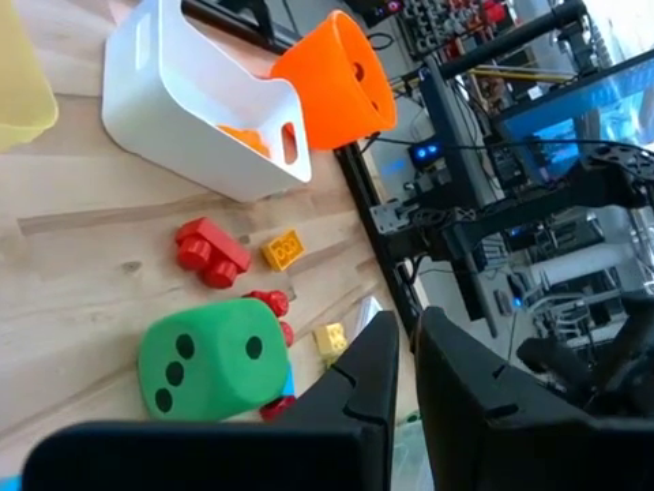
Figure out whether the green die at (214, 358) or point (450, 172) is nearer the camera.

The green die at (214, 358)

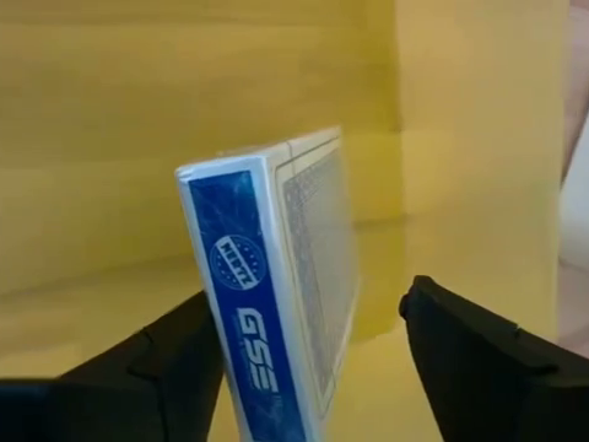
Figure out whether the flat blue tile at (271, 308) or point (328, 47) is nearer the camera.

The flat blue tile at (271, 308)

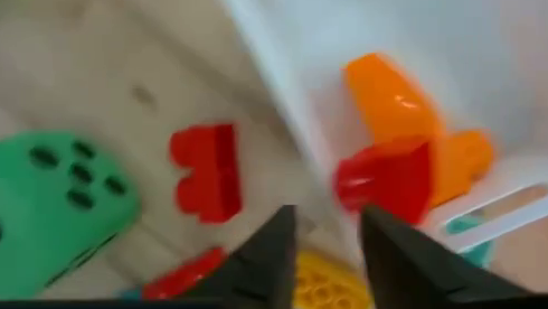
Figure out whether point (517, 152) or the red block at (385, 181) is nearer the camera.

The red block at (385, 181)

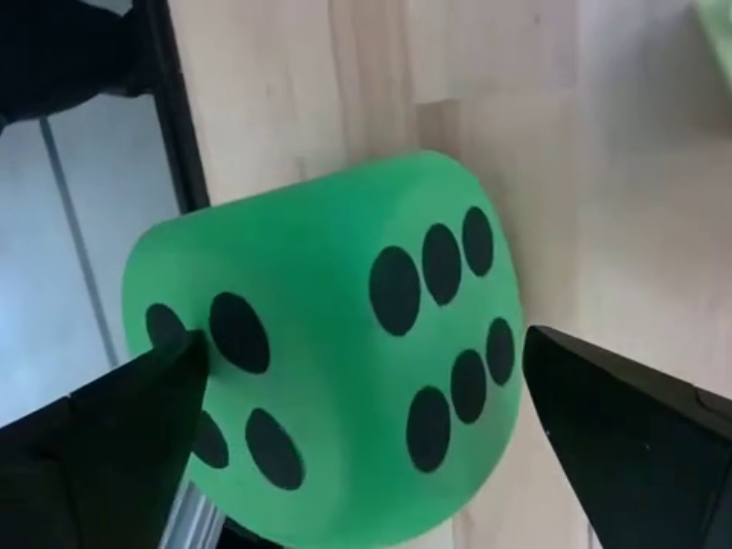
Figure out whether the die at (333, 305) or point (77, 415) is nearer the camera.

Point (77, 415)

